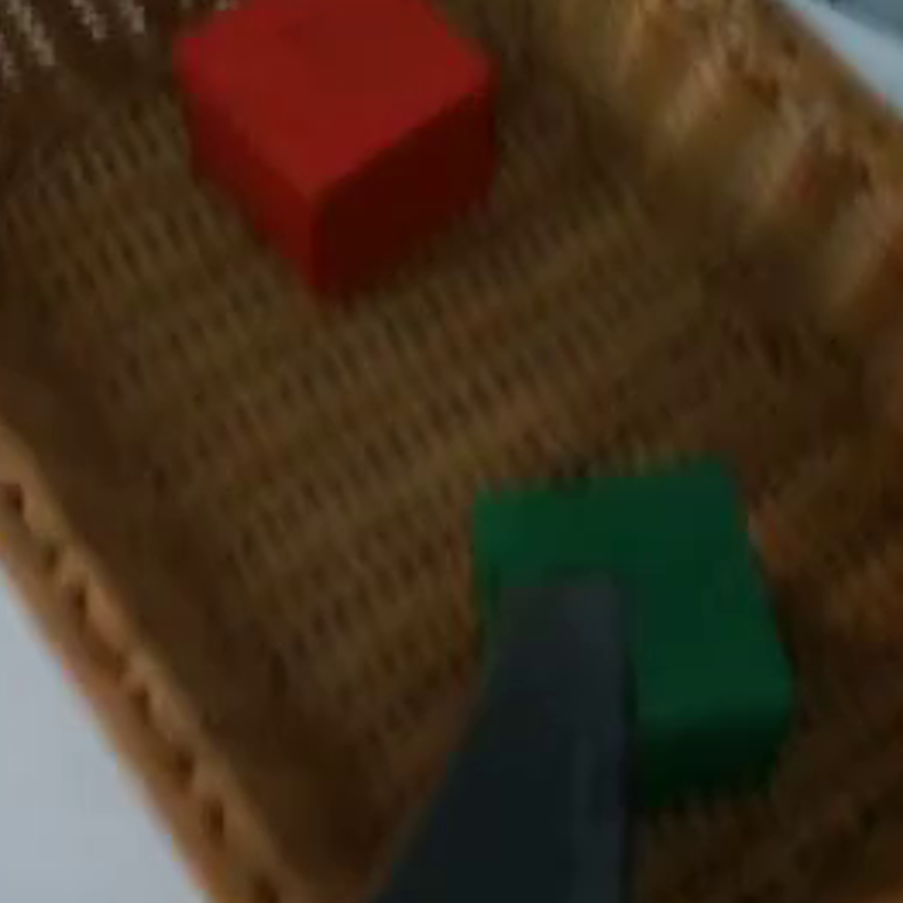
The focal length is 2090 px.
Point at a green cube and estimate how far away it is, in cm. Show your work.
Position in the image: (657, 530)
Opposite edges: (597, 477), (672, 801)
Size in the image = √((672 - 597)² + (801 - 477)²) = 333 px
Actual size ≈ 6.2 cm
Distance = focal length · actual size / size in the image = 2090 · 6.2 / 333 = 38.9 cm
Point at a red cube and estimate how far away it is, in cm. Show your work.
Position in the image: (338, 101)
Opposite edges: (237, 3), (445, 222)
Size in the image = √((445 - 237)² + (222 - 3)²) = 302 px
Actual size ≈ 6.8 cm
Distance = focal length · actual size / size in the image = 2090 · 6.8 / 302 = 47.1 cm
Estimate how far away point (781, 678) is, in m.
0.366
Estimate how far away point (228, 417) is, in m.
0.446
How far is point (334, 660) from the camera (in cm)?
41.7
